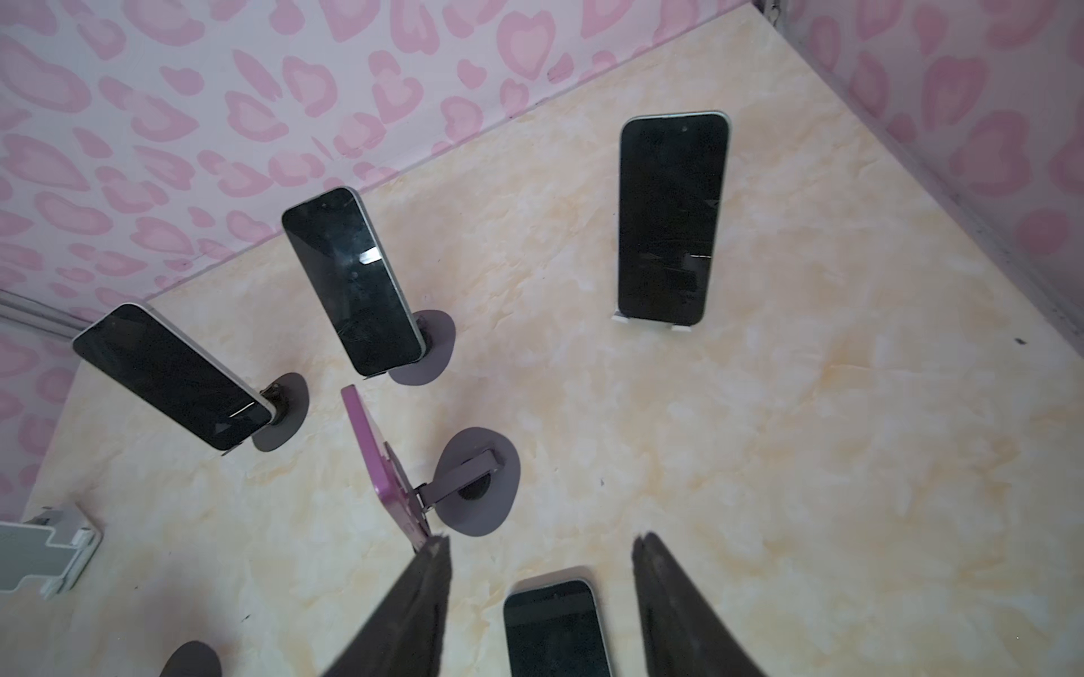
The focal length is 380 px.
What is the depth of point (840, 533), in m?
0.246
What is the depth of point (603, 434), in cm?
31.6
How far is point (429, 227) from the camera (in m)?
0.480
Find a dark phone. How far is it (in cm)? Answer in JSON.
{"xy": [130, 344], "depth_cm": 32.3}
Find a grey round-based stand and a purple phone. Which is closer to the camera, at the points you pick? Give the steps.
Grey round-based stand: at (435, 320), depth ≈ 41.9 cm
Purple phone: at (397, 497), depth ≈ 19.1 cm
Compare the depths: 19.1 < 41.9
Closer to the camera: purple phone
